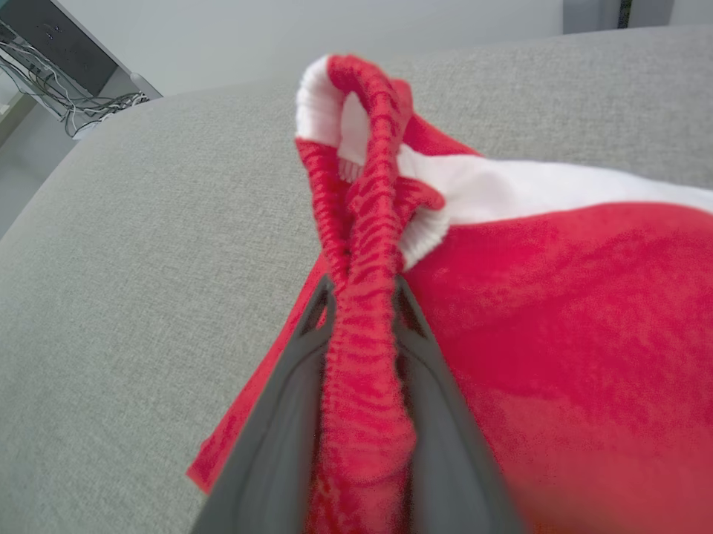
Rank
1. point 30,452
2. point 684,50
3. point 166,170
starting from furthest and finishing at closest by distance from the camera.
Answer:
point 166,170
point 30,452
point 684,50

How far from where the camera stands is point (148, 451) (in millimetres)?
170

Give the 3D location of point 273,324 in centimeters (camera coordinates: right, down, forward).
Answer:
(-3.9, 2.7, 17.3)

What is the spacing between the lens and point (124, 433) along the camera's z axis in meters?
0.181

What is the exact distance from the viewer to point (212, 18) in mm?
633

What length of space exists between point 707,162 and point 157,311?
27.1 centimetres

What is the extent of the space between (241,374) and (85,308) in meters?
0.159

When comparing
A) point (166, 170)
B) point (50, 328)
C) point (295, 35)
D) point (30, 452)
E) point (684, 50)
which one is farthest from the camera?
point (295, 35)

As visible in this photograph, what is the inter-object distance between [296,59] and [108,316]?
1.861 feet

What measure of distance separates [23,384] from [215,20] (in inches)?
25.60

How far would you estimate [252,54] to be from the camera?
67.0 cm

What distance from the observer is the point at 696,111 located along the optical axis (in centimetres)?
14.2

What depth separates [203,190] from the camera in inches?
10.31

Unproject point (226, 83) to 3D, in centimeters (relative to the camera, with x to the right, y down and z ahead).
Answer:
(-28.1, -39.7, 77.7)

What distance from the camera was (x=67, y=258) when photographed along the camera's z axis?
0.300 metres

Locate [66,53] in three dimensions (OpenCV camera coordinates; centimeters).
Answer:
(-124.8, -92.1, 152.0)

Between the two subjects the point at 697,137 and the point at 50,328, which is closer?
the point at 697,137

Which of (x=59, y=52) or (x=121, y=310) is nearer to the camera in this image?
(x=121, y=310)

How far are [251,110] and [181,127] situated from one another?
91 millimetres

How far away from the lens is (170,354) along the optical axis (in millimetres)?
192

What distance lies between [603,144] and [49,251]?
423mm

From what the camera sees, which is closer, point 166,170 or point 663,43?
point 663,43

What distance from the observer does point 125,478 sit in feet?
0.556
